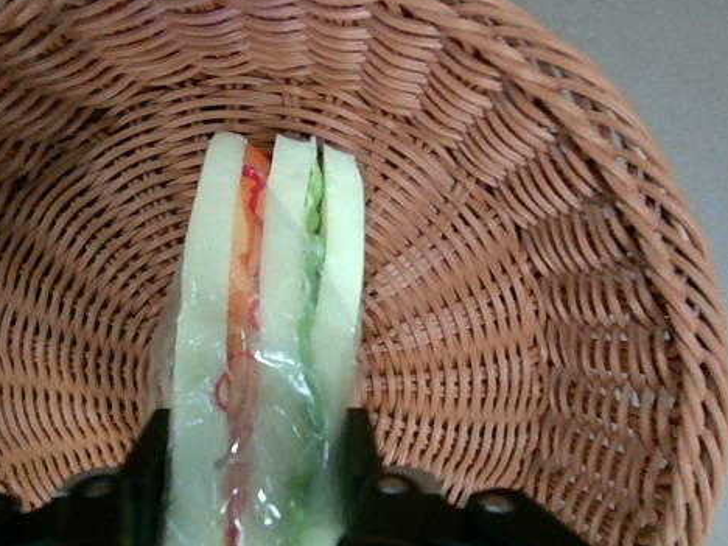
(1) What's the 3D distance the sandwich at (269, 316) to the spot at (283, 523)?
A) 14.1 centimeters B) 10.0 centimeters C) 7.1 centimeters D) 5.0 centimeters
Solution: D) 5.0 centimeters
(2) Compute the depth of the sandwich at (269, 316) in camera coordinates.
A) 15.6 centimeters B) 32.3 centimeters C) 22.5 centimeters
Solution: A) 15.6 centimeters
(3) Could you check if the spot at (679, 490) is closer to the camera than 38 centimeters?
A) No B) Yes
Solution: B) Yes
(4) Out of the spot at (283, 523) and the spot at (66, 288), which is closer in?
A) the spot at (283, 523) B) the spot at (66, 288)
Solution: A) the spot at (283, 523)
(5) Work out how far the spot at (679, 490) is from the spot at (294, 201).
A) 14.6 centimeters B) 22.1 centimeters C) 9.7 centimeters
Solution: A) 14.6 centimeters
(6) Depth comparison between the spot at (75, 279) and the spot at (294, 201): which is farther?
A) the spot at (294, 201) B) the spot at (75, 279)
Solution: B) the spot at (75, 279)
(7) Between the spot at (546, 55) and the spot at (203, 535), which is nearer the lens?
A) the spot at (203, 535) B) the spot at (546, 55)
Solution: A) the spot at (203, 535)
(8) How far is the spot at (66, 288) from the spot at (546, 55)?
A) 9.6 centimeters B) 5.1 centimeters C) 18.3 centimeters D) 2.7 centimeters
Solution: C) 18.3 centimeters
